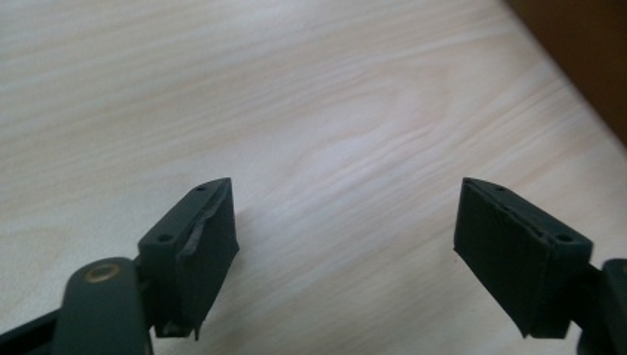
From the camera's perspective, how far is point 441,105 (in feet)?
0.48

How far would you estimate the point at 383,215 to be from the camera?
0.13m

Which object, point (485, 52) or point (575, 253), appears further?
point (485, 52)

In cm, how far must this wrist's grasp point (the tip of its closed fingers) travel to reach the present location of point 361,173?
2.2

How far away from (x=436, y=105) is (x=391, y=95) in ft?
0.07

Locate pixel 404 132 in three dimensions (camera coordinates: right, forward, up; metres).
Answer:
(0.040, 0.141, 0.020)

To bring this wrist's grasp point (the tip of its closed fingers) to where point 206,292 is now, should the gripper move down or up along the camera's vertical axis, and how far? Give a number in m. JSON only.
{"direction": "down", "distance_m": 0.020}

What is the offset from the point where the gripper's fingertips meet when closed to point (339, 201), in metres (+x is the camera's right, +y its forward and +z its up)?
(0.000, 0.013, -0.002)

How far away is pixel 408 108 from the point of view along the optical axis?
0.14 meters

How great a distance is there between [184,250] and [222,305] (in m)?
0.05

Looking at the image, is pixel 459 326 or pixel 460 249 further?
pixel 459 326

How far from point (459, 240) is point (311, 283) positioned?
52 millimetres

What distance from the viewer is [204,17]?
0.15 m

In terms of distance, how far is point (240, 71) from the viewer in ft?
0.46

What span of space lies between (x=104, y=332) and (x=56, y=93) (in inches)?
4.72

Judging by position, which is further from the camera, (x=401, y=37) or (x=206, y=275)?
(x=401, y=37)

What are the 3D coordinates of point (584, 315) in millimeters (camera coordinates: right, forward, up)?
(53, 62, -27)

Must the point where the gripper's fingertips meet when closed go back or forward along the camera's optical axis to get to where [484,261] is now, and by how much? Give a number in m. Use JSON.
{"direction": "back", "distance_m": 0.029}

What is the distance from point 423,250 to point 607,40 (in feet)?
0.42

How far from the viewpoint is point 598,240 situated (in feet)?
0.45

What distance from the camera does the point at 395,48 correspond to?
0.509 feet

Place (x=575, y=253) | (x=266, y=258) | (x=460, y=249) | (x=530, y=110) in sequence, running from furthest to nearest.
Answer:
(x=530, y=110)
(x=266, y=258)
(x=460, y=249)
(x=575, y=253)

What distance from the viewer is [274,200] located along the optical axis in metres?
0.12

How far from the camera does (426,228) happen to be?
127 millimetres

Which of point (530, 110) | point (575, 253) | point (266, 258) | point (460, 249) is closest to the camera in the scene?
point (575, 253)

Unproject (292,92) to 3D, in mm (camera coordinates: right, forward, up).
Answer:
(-9, 140, 37)

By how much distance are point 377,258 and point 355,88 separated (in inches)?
2.95
